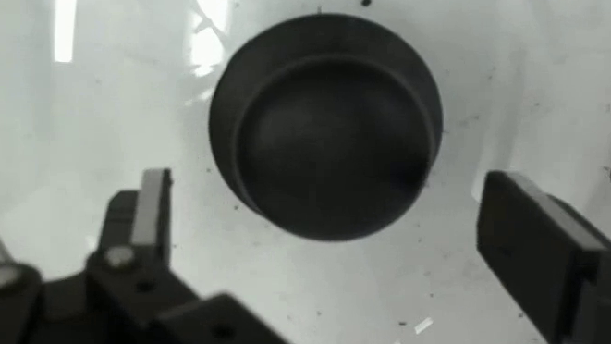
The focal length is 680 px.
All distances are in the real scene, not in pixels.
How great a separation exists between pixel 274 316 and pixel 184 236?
0.04 m

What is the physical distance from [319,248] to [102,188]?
0.247ft

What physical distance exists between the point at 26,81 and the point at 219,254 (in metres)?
0.09

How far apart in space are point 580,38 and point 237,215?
118 millimetres

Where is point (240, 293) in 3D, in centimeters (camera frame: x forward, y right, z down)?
(23.6, -2.3, 4.2)

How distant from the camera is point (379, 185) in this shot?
0.592 feet

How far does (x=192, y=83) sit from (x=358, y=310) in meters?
0.10

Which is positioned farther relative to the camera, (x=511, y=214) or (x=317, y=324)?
(x=317, y=324)

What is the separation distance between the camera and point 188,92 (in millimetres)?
212

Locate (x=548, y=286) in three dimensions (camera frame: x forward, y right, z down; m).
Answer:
(0.147, 0.048, 0.023)

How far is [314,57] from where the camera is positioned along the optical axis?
6.97 inches

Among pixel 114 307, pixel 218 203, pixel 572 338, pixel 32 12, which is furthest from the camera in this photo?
pixel 218 203

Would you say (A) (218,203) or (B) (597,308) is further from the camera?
(A) (218,203)

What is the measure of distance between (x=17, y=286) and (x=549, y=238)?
0.10 meters

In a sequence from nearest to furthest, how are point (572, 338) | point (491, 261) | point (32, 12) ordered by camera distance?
point (572, 338)
point (491, 261)
point (32, 12)

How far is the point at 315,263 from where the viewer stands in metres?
0.23

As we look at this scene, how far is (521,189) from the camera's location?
0.16 metres

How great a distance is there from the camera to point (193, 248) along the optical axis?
229mm

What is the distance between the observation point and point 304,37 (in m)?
0.19

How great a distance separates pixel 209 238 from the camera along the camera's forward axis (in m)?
0.23

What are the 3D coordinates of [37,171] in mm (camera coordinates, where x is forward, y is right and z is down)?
(217, -90, 0)

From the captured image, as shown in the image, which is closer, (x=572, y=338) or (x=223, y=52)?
(x=572, y=338)

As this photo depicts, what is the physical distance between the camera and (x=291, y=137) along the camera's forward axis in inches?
6.89
